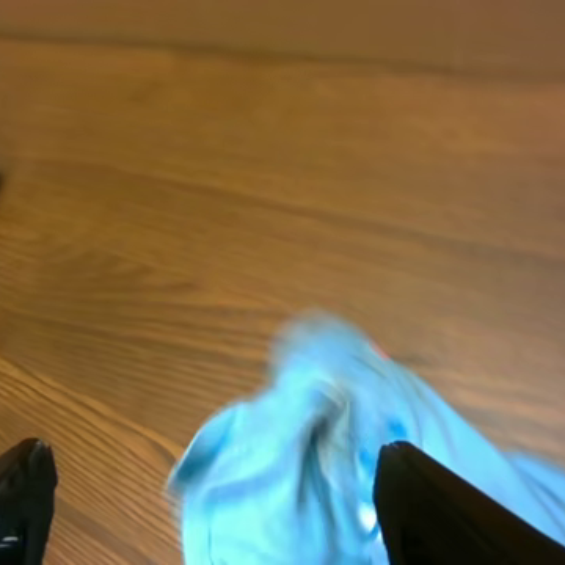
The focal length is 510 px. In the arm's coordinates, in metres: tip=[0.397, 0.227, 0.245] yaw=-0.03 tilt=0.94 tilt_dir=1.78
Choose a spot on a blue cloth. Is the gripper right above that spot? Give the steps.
Blue cloth: at (272, 479)
Going straight down, the gripper lands at: (337, 517)
Error right in the image ~ -0.038 m
Error up in the image ~ 0.022 m
Image right, in the arm's axes = (cos(yaw), sin(yaw)) = (cos(-0.03), sin(-0.03)) = (1.000, -0.030)
Image up, in the arm's axes = (-sin(yaw), cos(yaw)) = (0.030, 1.000)
Move = error right * image right + error up * image up = -0.038 * (1.000, -0.030) + 0.022 * (0.030, 1.000) = (-0.037, 0.023) m
New position = tip + move = (0.397, 0.227) + (-0.037, 0.023) = (0.360, 0.250) m
Distance to move = sqrt((-0.037)**2 + 0.023**2) = 0.044 m
Lined up (within 0.02 m)? 0.044 >= 0.02, so no
